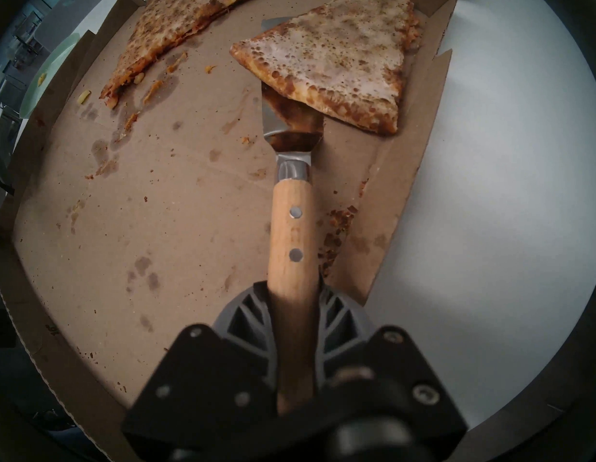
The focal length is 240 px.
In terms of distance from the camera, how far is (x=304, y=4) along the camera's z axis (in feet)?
0.612

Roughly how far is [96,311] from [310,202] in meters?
0.203

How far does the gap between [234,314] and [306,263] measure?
36 millimetres

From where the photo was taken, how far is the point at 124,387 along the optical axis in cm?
15.5

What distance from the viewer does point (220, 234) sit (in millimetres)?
160

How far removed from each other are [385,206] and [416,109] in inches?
2.64

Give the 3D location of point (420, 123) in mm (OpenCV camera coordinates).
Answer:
(69, -60, 123)

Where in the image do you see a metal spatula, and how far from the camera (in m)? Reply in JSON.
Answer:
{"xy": [292, 222], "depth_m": 0.113}

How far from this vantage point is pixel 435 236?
13.5 centimetres

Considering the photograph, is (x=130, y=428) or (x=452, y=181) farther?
(x=452, y=181)

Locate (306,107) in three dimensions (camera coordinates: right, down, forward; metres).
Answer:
(0.006, -0.081, 0.148)

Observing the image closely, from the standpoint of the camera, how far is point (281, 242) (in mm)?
109

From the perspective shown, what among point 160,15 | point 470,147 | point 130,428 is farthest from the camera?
point 160,15

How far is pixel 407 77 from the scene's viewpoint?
15.4 centimetres

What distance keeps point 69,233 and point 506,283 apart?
14.11 inches

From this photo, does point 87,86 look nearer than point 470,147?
No

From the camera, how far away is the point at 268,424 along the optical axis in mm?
45

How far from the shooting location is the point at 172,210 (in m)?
0.172
